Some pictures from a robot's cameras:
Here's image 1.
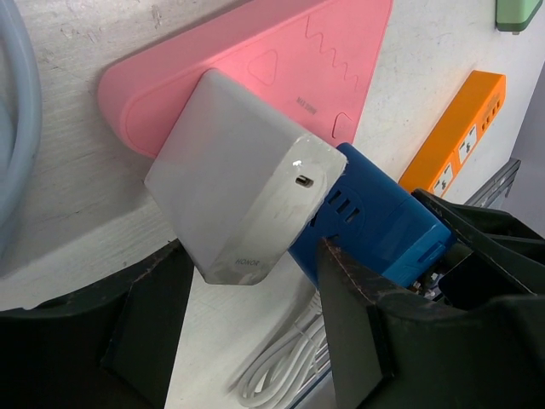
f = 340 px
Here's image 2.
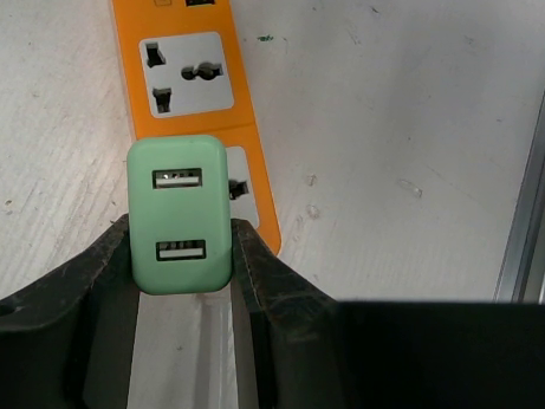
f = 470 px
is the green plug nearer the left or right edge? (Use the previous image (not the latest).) right
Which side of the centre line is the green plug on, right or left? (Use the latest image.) left
